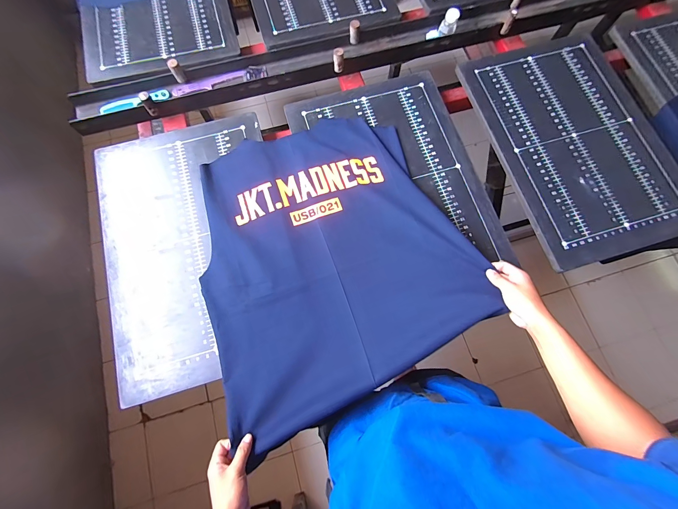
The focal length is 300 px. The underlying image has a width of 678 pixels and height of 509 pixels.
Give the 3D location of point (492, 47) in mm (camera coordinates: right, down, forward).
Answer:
(504, -678, 974)

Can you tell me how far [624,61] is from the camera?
2.812 ft

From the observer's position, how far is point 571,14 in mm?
885

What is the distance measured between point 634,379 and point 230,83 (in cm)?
229.5

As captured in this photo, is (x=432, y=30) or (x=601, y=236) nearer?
(x=601, y=236)

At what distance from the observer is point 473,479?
0.293 metres

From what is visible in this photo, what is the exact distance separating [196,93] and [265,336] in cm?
63.5

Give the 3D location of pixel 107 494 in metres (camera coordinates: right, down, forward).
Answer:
(-1.081, 1.121, 1.388)

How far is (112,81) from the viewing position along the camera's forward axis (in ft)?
2.620

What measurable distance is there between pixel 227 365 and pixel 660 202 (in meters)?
1.064

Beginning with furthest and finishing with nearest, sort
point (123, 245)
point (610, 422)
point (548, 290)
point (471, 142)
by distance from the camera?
point (548, 290)
point (471, 142)
point (123, 245)
point (610, 422)

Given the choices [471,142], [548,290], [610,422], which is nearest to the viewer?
[610,422]

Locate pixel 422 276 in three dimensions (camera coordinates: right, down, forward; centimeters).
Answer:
(17.7, 4.6, 62.5)

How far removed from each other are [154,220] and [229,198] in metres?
0.182

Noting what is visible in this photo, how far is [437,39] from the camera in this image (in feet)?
2.689

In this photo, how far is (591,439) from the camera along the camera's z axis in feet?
1.377

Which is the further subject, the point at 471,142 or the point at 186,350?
the point at 471,142

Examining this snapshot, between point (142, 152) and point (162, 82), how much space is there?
0.217 m

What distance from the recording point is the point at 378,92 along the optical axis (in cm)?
79.3

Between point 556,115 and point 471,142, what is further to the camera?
point 471,142

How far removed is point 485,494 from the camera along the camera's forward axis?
0.891ft

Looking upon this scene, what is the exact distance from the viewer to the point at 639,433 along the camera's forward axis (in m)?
0.380

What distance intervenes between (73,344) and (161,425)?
583 mm
